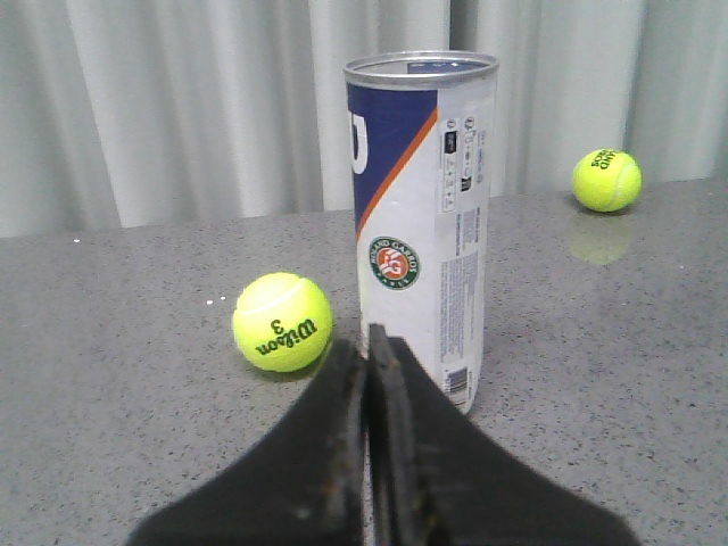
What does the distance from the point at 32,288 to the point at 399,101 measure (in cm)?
43.2

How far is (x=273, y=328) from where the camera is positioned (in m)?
0.356

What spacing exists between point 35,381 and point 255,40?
369 mm

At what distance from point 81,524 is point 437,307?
0.214 m

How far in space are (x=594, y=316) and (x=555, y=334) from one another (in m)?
0.042

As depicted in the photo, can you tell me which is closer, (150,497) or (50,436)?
(150,497)

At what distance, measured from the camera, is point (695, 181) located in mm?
679

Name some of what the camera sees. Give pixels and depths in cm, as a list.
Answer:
- Wilson ball [282, 322]: 35.6 cm
- tennis can [423, 216]: 26.7 cm

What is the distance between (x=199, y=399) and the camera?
1.209ft

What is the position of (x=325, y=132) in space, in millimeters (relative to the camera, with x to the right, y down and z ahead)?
(-43, -126, 611)

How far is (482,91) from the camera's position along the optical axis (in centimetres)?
25.0

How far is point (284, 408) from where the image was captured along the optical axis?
357mm

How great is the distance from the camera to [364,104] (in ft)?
0.833

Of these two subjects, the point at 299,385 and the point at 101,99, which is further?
the point at 101,99

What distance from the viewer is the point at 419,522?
0.066 meters

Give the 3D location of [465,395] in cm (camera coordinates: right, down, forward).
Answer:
(5.9, 8.6, 32.6)

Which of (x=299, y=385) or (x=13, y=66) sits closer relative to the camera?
(x=299, y=385)

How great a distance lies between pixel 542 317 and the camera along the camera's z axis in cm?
43.4
